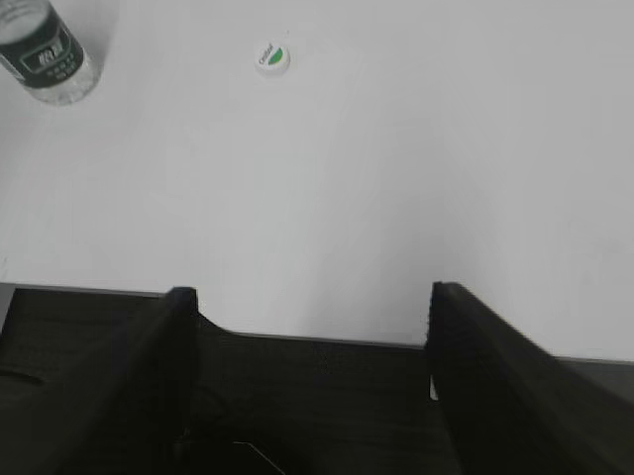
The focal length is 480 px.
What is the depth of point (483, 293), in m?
0.35
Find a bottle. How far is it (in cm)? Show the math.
Position in the image: (45, 55)
Endpoints: (10, 73), (68, 28)
Apparent span = √((68 − 10)² + (73 − 28)²) = 73 px
Actual span ≈ 5.7 cm
Distance from the camera = focal length × actual span ÷ apparent span = 480 × 5.7 ÷ 73 = 37.5 cm
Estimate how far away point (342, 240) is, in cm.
36.7
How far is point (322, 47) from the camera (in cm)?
43.9
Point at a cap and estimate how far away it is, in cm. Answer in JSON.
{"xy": [272, 57], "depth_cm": 42.8}
